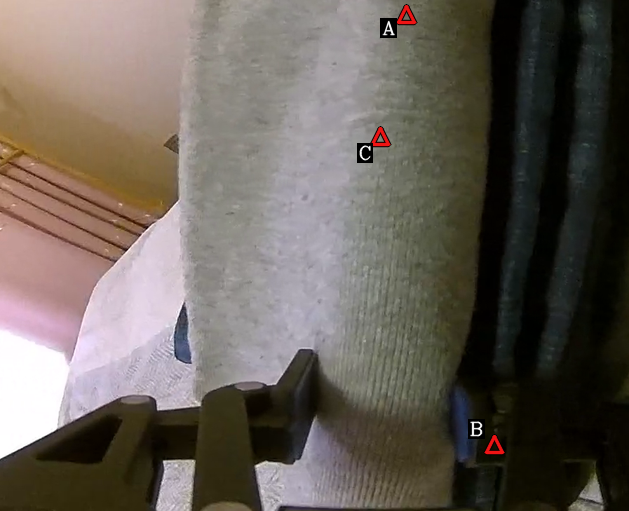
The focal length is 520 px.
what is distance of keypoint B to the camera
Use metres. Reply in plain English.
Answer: Keypoint B sits 0.10m from the camera.
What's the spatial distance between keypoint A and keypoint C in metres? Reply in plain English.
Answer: Between keypoint A and keypoint C, the distance is 0.03m.
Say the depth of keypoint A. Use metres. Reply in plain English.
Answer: From the lens, keypoint A is about 0.11m away.
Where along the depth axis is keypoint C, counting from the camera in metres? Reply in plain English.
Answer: From the viewpoint of this photo, keypoint C is 0.12m away.
